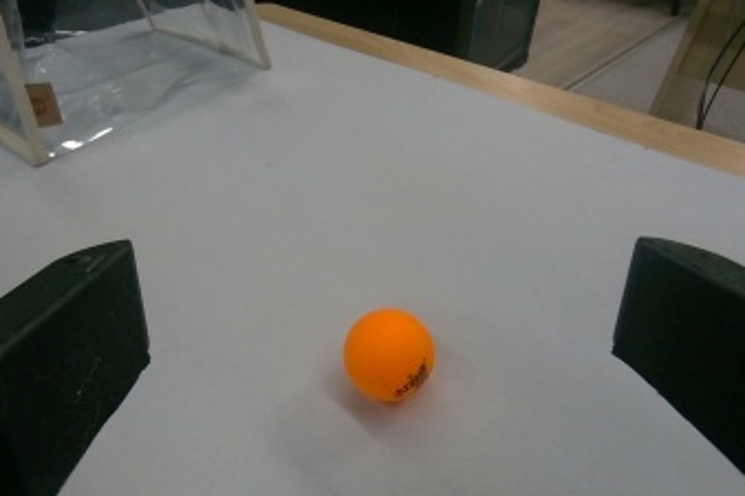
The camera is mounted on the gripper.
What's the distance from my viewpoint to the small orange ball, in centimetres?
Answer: The depth is 19.5 cm.
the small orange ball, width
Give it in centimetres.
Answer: 3.9 cm, roughly.
